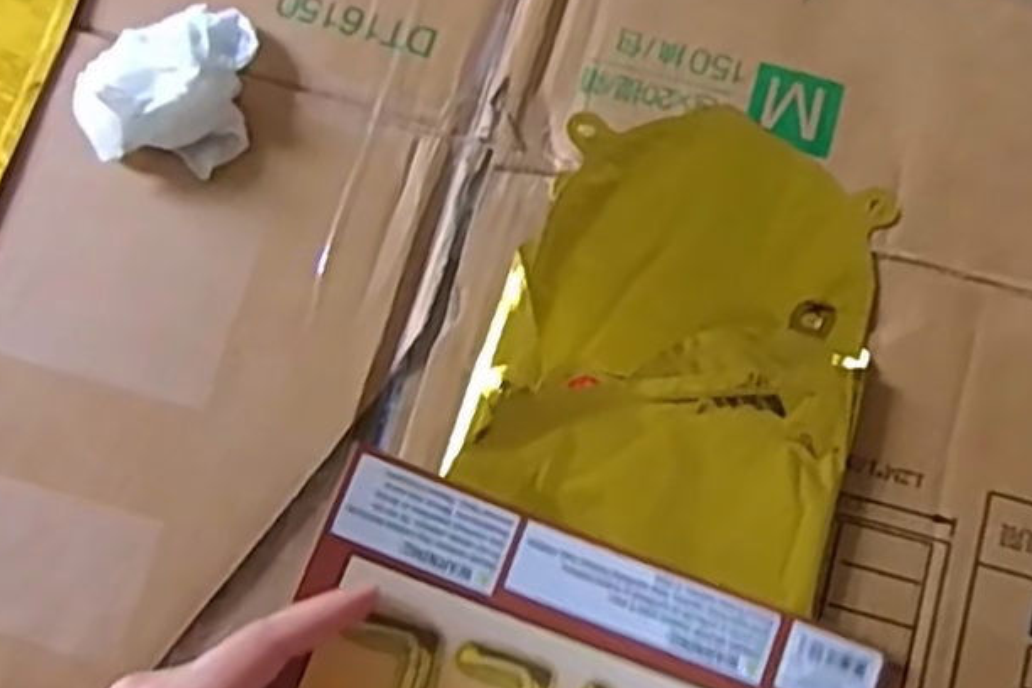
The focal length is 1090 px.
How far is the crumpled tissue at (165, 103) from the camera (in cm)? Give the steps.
Edges: (73, 93), (240, 93)
Real span ≈ 6.1 cm
Span in pixels = 240 − 73 = 167 px
Depth = focal length × real span ÷ span in pixels = 1090 × 6.1 ÷ 167 = 39.8 cm
